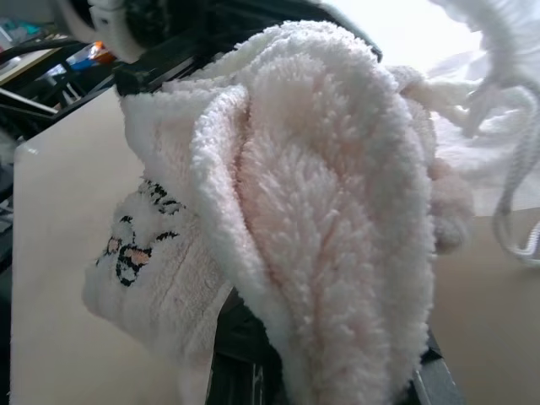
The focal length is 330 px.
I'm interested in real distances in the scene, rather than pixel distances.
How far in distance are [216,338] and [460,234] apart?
0.187ft

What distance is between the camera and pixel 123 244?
0.382 ft

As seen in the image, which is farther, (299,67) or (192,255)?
(192,255)

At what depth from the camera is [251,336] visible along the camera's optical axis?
6.2 centimetres

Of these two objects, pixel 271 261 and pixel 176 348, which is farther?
pixel 176 348

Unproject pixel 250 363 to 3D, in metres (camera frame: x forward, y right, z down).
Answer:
(0.062, -0.002, 0.028)

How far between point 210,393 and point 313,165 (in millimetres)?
47

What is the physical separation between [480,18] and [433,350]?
0.080m

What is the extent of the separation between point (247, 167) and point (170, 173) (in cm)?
3.7

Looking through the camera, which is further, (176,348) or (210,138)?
(176,348)

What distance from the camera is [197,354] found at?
10.0 centimetres

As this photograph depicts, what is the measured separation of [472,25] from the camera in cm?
8.2

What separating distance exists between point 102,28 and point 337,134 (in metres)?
0.160

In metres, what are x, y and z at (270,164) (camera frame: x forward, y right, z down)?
(0.065, 0.002, -0.009)

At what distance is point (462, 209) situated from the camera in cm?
7.5

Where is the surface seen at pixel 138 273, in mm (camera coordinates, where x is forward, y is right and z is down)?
(109, -40, 21)

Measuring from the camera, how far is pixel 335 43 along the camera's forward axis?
61mm

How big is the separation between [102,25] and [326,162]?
159mm

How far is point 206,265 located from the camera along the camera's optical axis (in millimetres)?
100

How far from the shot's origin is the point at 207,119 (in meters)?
0.061

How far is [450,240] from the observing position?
0.069 metres
